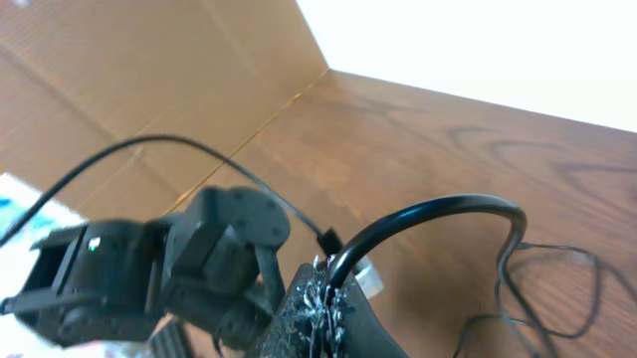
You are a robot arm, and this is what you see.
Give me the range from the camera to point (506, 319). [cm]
39.9 cm
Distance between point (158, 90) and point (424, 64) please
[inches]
25.1 in
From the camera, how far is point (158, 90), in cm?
79.9 cm
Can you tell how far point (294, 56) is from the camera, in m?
0.968 m
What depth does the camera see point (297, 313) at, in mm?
71 mm
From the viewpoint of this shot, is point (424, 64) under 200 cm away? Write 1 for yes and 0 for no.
1
